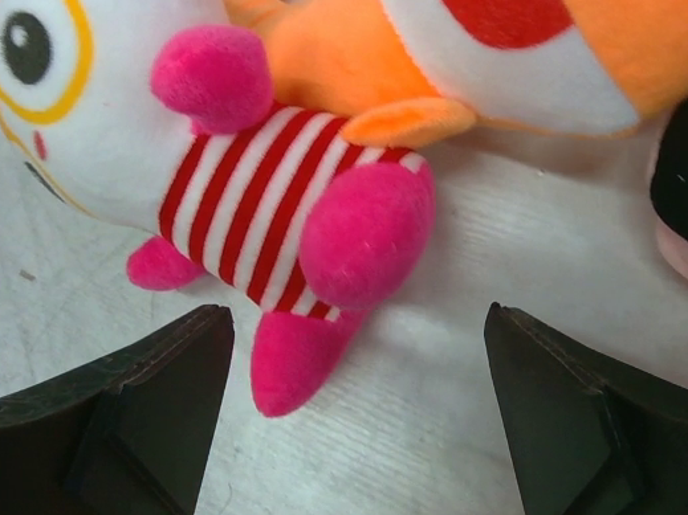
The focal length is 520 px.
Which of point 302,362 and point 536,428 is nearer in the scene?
point 536,428

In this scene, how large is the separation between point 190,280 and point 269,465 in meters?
0.092

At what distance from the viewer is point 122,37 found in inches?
6.10

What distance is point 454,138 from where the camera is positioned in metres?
0.225

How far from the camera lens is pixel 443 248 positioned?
22.4 cm

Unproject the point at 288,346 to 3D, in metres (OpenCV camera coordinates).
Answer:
(-0.021, 0.034, 0.200)

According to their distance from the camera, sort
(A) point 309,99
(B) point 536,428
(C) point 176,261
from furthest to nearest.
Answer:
(C) point 176,261
(A) point 309,99
(B) point 536,428

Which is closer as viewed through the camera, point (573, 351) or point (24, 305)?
point (573, 351)

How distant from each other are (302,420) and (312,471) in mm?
23

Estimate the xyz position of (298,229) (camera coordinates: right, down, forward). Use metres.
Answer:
(-0.014, -0.009, 0.166)

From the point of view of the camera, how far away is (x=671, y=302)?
0.200 meters

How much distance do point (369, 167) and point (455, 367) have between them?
4.19 inches

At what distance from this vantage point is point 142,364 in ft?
0.322

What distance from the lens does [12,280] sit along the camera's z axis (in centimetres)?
28.2

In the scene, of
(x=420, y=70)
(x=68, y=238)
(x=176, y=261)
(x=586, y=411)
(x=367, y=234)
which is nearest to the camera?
(x=586, y=411)

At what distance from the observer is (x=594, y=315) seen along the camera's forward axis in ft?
0.681

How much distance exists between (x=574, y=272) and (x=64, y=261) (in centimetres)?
24.8

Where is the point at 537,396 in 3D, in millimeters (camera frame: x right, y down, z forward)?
(40, 29, 108)

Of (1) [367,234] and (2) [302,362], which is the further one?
(2) [302,362]

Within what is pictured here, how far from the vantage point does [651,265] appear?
7.98 inches

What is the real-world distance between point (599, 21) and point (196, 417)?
141mm

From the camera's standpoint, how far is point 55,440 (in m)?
0.068

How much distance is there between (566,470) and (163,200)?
14.5cm
